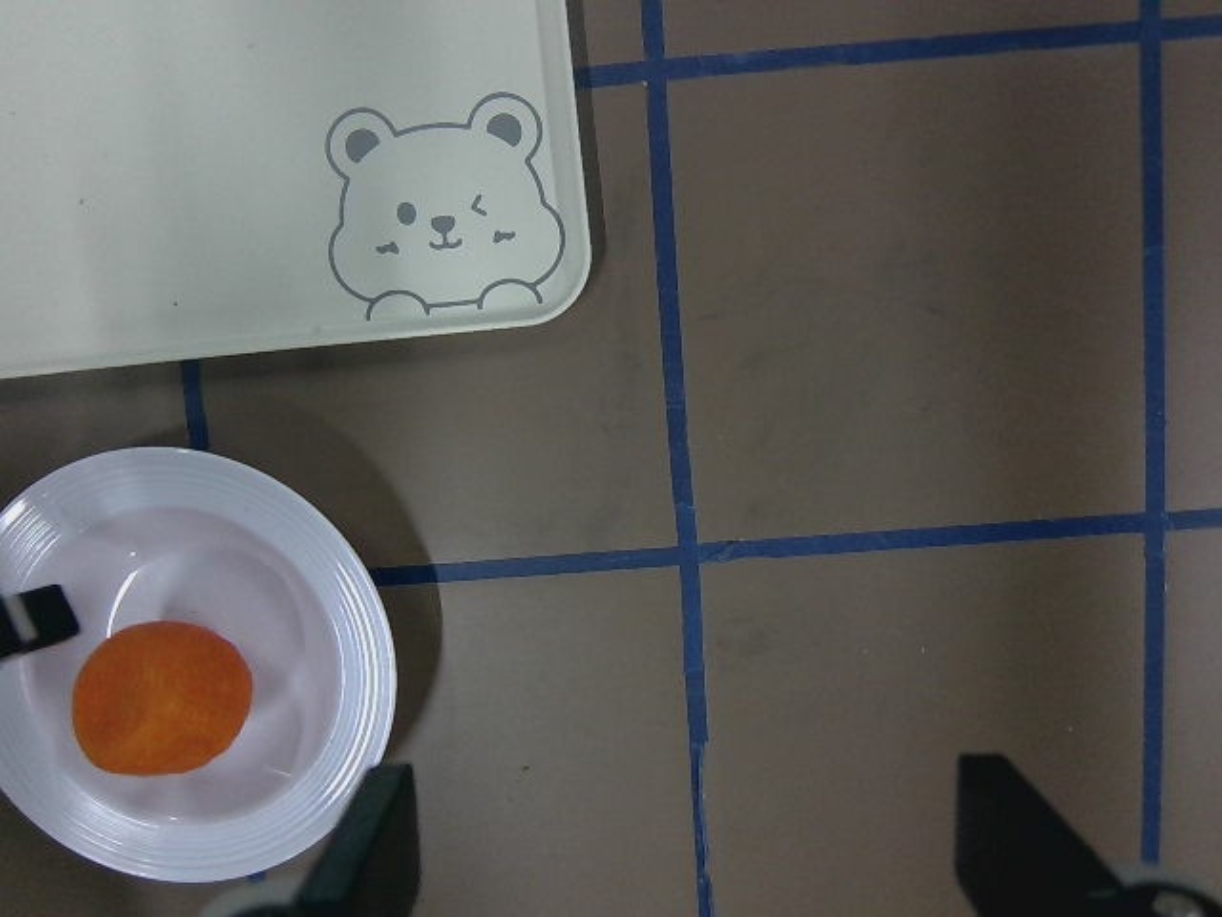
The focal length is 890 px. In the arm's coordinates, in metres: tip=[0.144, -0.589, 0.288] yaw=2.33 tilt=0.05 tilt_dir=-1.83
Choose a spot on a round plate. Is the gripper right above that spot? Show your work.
Round plate: pixel (146, 533)
Going straight down, the gripper lands at: (655, 530)
Gap right in the image ≈ -0.256 m
Gap up in the image ≈ 0.007 m
Image right, in the arm's axes = (cos(yaw), sin(yaw)) = (cos(2.33), sin(2.33)) = (-0.688, 0.725)
Image up, in the arm's axes = (-sin(yaw), cos(yaw)) = (-0.725, -0.688)
Move = gap right × image right + gap up × image up = -0.256 × (-0.688, 0.725) + 0.007 × (-0.725, -0.688) = (0.171, -0.190) m
Target = tip + move = (0.144, -0.589) + (0.171, -0.190) = (0.315, -0.779) m
Distance to move = √(0.171² + (-0.190)²) = 0.256 m
Lined up (within 0.02 m)? 0.256 ≥ 0.02, so no
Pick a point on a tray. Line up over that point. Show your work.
Tray: pixel (239, 176)
Going straight down, the gripper lands at: (655, 530)
Gap right in the image ≈ -0.199 m
Gap up in the image ≈ 0.182 m
Image right, in the arm's axes = (cos(yaw), sin(yaw)) = (cos(2.33), sin(2.33)) = (-0.688, 0.725)
Image up, in the arm's axes = (-sin(yaw), cos(yaw)) = (-0.725, -0.688)
Move = gap right × image right + gap up × image up = -0.199 × (-0.688, 0.725) + 0.182 × (-0.725, -0.688) = (0.005, -0.269) m
Target = tip + move = (0.144, -0.589) + (0.005, -0.269) = (0.149, -0.858) m
Distance to move = √(0.005² + (-0.269)²) = 0.269 m
Lined up before moving (within 0.02 m)? 0.269 ≥ 0.02, so no
